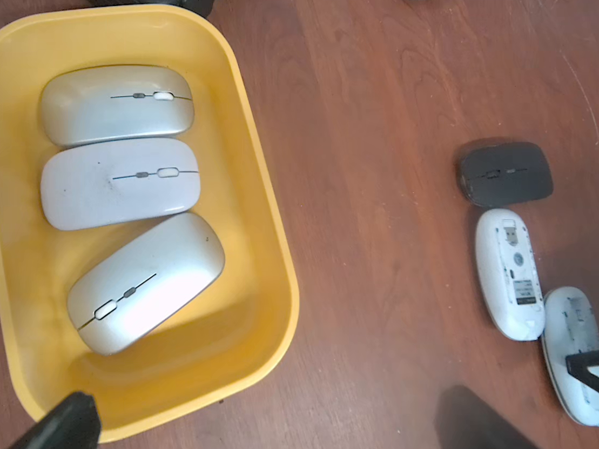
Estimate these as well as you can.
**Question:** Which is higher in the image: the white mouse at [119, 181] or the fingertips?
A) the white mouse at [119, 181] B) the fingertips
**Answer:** A

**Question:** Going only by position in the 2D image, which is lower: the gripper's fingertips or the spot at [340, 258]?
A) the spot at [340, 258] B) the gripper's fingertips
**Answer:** B

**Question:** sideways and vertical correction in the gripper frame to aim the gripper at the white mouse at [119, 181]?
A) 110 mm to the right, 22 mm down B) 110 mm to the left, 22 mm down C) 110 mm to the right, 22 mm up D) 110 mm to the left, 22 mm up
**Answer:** B

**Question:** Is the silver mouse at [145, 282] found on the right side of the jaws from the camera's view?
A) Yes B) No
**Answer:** B

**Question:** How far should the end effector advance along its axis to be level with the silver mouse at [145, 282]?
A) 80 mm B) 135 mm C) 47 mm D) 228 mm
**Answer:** B

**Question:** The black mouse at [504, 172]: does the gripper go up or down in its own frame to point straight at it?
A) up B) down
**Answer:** B

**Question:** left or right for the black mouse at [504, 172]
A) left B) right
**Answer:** B

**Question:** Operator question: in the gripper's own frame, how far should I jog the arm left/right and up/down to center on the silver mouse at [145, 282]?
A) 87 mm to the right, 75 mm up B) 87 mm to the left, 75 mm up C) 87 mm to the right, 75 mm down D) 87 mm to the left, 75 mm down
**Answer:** D

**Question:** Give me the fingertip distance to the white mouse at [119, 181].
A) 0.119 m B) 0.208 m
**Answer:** B

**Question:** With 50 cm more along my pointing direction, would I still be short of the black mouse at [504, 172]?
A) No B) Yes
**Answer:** A

